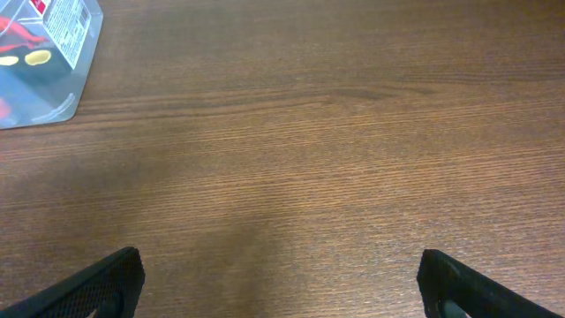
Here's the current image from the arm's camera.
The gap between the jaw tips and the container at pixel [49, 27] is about 257 mm.
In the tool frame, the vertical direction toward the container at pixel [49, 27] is up.
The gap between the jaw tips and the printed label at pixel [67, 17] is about 289 mm.
